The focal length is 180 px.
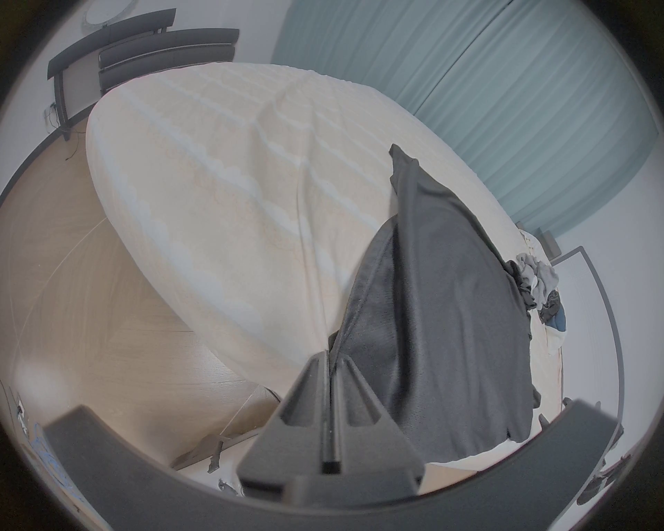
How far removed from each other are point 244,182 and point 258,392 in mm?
486

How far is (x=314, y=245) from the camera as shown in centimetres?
13.7

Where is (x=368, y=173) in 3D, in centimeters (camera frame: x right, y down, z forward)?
(5.0, -12.3, 22.0)

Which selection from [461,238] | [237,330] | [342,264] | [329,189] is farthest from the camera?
[461,238]

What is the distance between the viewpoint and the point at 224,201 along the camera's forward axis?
0.122 m

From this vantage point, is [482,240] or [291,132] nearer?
[291,132]

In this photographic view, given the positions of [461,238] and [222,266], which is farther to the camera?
[461,238]

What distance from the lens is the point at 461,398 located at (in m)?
0.121

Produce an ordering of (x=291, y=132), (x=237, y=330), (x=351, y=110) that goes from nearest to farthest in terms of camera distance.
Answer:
1. (x=237, y=330)
2. (x=291, y=132)
3. (x=351, y=110)

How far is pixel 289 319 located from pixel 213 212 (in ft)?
0.314

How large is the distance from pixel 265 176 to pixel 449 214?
30.0cm

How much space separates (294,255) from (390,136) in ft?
1.329

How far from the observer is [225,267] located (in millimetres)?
107

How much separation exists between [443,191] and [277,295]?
0.354 metres

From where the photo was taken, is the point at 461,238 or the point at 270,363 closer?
the point at 270,363

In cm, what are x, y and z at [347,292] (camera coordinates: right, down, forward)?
(1.2, 2.0, 13.2)

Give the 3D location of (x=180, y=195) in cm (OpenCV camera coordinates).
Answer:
(-11.7, -5.4, 10.9)

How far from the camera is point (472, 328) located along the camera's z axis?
17.8cm

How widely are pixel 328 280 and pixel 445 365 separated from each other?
13.9 centimetres

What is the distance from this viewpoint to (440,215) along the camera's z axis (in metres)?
0.255

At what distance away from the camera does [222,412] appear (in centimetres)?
33.0

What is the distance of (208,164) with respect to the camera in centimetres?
12.8

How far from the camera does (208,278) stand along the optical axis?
0.331 ft
